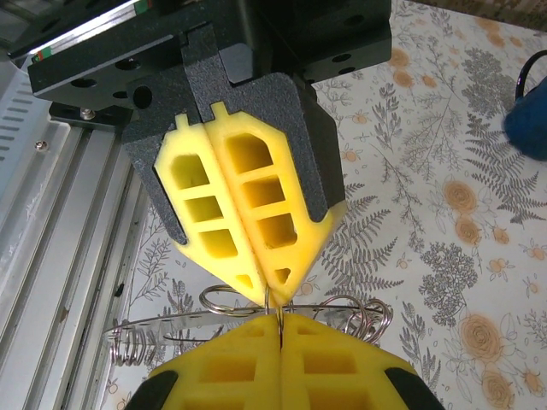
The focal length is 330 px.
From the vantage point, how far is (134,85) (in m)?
0.092

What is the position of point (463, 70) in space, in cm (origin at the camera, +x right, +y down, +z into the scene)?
(26.8, -19.2, 47.2)

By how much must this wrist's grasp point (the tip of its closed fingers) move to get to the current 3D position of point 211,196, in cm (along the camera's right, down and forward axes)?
(-2.0, -3.8, 0.7)

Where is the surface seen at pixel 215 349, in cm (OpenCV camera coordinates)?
(-1.3, 3.1, 7.2)

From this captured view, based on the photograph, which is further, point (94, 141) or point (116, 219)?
point (94, 141)

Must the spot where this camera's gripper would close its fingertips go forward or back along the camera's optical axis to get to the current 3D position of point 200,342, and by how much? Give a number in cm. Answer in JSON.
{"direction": "forward", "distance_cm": 16.3}

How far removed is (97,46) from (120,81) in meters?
0.011

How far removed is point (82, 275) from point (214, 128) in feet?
0.779

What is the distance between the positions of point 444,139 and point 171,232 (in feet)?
1.283

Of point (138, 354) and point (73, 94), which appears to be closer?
point (73, 94)

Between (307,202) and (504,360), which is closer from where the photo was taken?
(307,202)

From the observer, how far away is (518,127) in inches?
15.96

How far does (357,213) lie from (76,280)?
255mm

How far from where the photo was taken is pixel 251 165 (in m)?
0.092

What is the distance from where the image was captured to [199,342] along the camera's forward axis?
256mm

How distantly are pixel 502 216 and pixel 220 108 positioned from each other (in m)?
0.390

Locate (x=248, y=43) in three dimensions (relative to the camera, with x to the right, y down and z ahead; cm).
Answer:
(-0.6, -3.7, 7.7)

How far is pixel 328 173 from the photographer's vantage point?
0.092 m

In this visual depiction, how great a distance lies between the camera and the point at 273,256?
0.321 ft

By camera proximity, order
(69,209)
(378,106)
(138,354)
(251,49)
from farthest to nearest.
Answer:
(378,106)
(69,209)
(138,354)
(251,49)

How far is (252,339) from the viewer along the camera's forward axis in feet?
0.248

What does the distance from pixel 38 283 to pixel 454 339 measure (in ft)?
1.140

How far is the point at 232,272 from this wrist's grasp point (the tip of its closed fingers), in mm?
23

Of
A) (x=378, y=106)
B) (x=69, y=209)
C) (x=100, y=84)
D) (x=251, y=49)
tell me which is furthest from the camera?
(x=378, y=106)

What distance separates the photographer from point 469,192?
0.372 m

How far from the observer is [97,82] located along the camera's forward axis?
0.096 m

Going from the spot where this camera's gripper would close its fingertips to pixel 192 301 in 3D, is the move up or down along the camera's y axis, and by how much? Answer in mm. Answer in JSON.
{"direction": "down", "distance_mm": 42}
